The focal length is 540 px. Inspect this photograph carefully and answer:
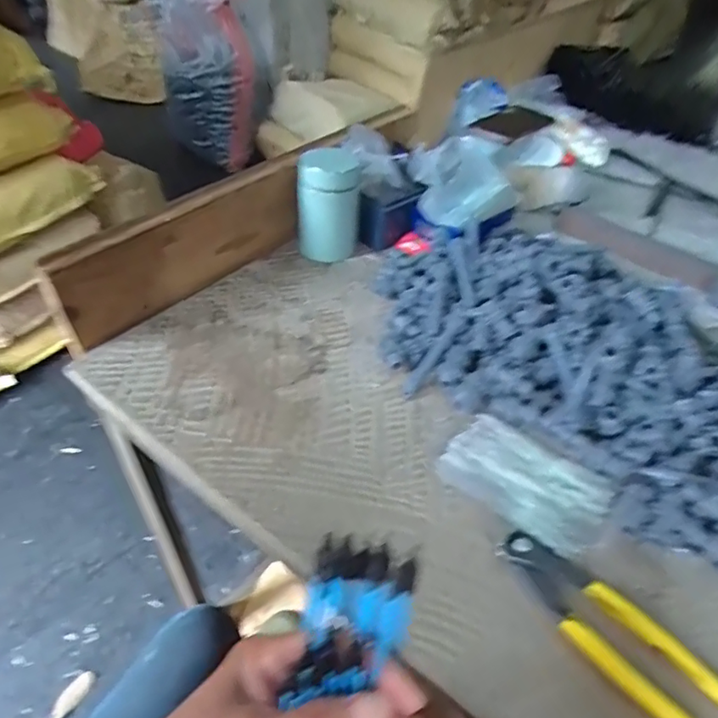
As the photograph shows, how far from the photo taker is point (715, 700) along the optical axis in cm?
32.2

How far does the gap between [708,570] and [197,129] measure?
2.49 metres

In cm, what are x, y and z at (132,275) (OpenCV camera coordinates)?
(-20.9, -7.7, 50.3)

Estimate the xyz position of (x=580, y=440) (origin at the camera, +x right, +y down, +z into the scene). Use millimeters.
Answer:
(181, 67, 443)

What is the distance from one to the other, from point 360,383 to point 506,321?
5.76 inches

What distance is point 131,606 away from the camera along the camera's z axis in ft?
3.50

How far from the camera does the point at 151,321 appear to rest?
539 millimetres

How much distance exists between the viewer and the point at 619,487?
418mm

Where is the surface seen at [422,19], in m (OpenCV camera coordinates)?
(0.295, -1.579, 2.532)

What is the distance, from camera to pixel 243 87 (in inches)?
85.76

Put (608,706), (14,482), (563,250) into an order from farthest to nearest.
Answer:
(14,482) > (563,250) > (608,706)

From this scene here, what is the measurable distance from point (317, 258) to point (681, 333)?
0.38 m

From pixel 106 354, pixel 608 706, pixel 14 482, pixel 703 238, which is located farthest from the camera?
pixel 14 482

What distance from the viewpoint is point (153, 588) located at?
1.09m

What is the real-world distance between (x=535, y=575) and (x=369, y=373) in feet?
0.72

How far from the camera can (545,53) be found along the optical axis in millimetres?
953

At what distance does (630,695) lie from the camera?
322mm

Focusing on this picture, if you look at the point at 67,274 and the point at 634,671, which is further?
the point at 67,274

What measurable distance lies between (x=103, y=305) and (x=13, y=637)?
0.87 meters

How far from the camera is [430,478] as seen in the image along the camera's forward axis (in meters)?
0.43

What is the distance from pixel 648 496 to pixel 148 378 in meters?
0.42

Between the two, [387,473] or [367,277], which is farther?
[367,277]

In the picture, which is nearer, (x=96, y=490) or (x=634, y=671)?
(x=634, y=671)
